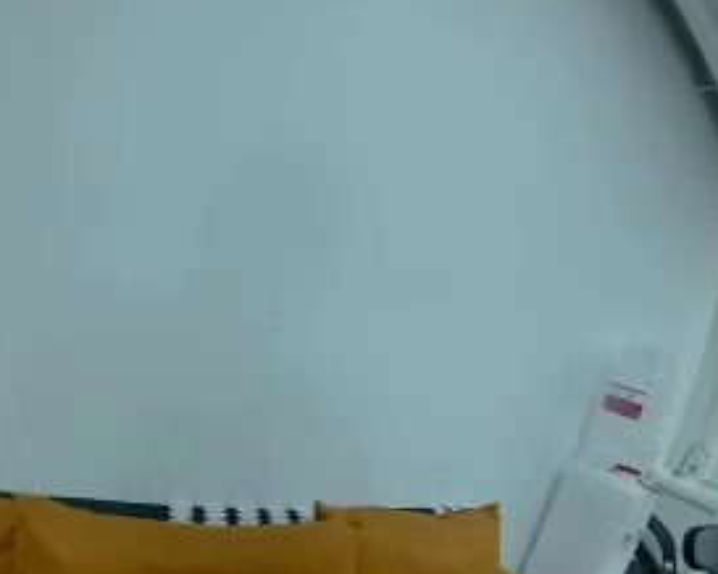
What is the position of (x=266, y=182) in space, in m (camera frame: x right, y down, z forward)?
(-0.168, -0.191, 0.758)

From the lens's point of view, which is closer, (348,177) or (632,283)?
(348,177)

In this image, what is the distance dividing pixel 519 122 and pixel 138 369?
104.0 cm

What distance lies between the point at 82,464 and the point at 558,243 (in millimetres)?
1276

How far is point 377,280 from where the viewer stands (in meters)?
0.865

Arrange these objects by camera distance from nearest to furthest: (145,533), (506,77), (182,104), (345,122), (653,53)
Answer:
(145,533), (182,104), (345,122), (506,77), (653,53)

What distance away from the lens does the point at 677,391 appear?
1.042 m

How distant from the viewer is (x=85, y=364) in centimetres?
62.8

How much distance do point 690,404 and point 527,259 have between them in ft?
7.880

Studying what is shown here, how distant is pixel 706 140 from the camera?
159.8 cm

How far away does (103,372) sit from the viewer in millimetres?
641

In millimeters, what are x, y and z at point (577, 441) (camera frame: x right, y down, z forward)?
(816, 557, 1258)

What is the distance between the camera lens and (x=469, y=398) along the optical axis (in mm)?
998

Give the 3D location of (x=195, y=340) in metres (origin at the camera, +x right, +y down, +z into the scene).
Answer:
(-0.293, 0.087, 0.712)

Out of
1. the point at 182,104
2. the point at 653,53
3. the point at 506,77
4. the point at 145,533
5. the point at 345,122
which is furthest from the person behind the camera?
the point at 653,53

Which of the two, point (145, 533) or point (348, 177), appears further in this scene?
point (348, 177)

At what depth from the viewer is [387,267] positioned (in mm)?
873

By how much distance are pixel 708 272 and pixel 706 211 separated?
0.360 m

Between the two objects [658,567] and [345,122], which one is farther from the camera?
[658,567]

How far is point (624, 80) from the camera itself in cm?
122.1

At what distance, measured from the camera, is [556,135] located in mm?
1077

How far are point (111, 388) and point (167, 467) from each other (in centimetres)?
17.7

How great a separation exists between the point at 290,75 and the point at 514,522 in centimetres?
142.4
